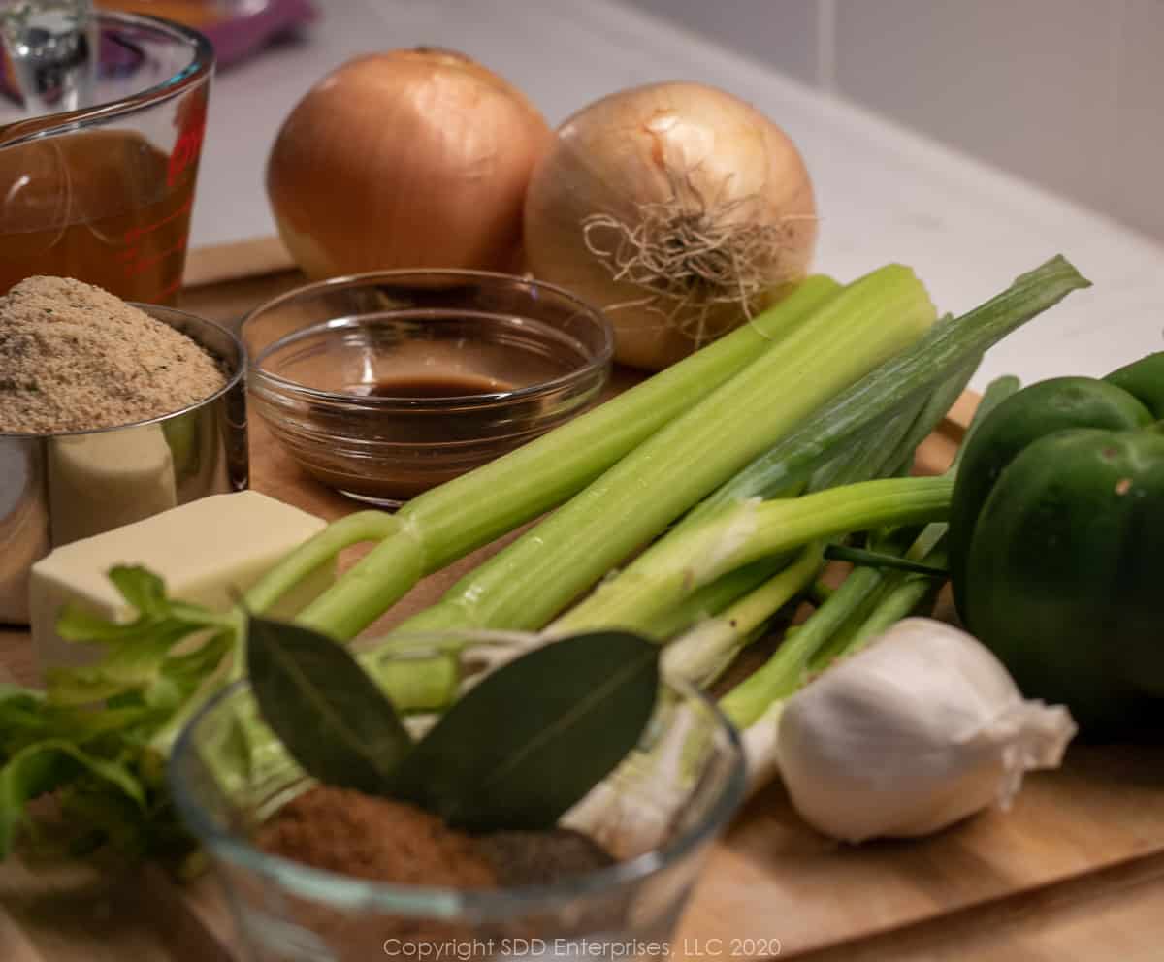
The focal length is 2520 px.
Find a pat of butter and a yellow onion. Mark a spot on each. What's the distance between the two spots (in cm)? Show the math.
Pat of butter: pixel (178, 556), depth ≈ 55.1 cm
Yellow onion: pixel (669, 215), depth ≈ 69.2 cm
Offset across the image ≈ 14.4 cm
Depth offset = 69.2 − 55.1 = 14.1 cm
Total distance = √(offset across the image² + depth offset²) = √(14.4² + 14.1²) = 20.2 cm
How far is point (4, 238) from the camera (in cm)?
66.1
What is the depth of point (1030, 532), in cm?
53.5
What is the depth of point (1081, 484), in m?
0.530
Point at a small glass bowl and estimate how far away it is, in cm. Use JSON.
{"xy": [420, 374], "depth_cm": 70.2}
